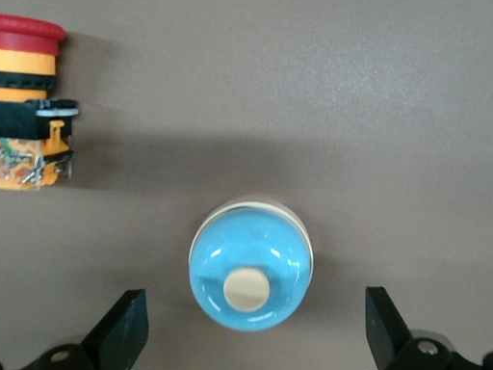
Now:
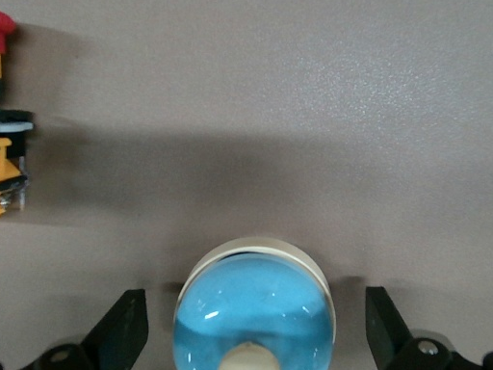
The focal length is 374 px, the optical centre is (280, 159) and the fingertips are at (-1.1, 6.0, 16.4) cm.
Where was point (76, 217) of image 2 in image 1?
[111, 183]
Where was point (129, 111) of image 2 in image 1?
[152, 99]
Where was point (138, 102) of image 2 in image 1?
[158, 92]
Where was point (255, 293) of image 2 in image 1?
[251, 231]
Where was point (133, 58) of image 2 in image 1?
[154, 58]
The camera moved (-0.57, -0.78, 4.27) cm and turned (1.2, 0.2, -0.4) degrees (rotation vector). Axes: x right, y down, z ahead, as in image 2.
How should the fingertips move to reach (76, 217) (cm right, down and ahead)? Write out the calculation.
In image 1: (111, 183)
Lens distortion: small
Without the rotation = (111, 183) rotated by (-1.2, -0.2, 0.4) degrees = (109, 190)
Shift in x = 109 − 76 = 33 px
Pixels from centre = 109 − 280 = -171 px
Depth = (focal length × move right − pixels from centre × move ahead) ÷ shift = (374 × (-0.57) − (-171) × 4.27) ÷ 33 = (-213.18 − (-730.17)) ÷ 33 = 516.99 ÷ 33 = 15.7 cm
Right of the camera = (x − centre x) × depth ÷ focal length = (76 − 280) × 15.7 ÷ 374 = -8.6 cm
Down from the camera = (y − centre y) × depth ÷ focal length = (217 − 159) × 15.7 ÷ 374 = 2.4 cm
From the fingertips = (right, down, depth) − fingertips = (-8.6, 2.4, 15.7) − (-1.1, 6.0, 16.4) = (-7.5, -3.6, -0.7) cm
Would closing now pinch that exact spot? no
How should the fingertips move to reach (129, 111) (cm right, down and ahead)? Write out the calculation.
In image 1: (152, 99)
Lens distortion: small
Without the rotation = (152, 99) rotated by (-1.2, -0.2, 0.4) degrees = (151, 106)
Shift in x = 151 − 129 = 22 px
Pixels from centre = 151 − 280 = -129 px
Depth = (focal length × move right − pixels from centre × move ahead) ÷ shift = (374 × (-0.57) − (-129) × 4.27) ÷ 22 = (-213.18 − (-550.83)) ÷ 22 = 337.65 ÷ 22 = 15.3 cm
Right of the camera = (x − centre x) × depth ÷ focal length = (129 − 280) × 15.3 ÷ 374 = -6.2 cm
Down from the camera = (y − centre y) × depth ÷ focal length = (111 − 159) × 15.3 ÷ 374 = -2.0 cm
From the fingertips = (right, down, depth) − fingertips = (-6.2, -2.0, 15.3) − (-1.1, 6.0, 16.4) = (-5.1, -8.0, -1.1) cm
Would closing now pinch that exact spot? no
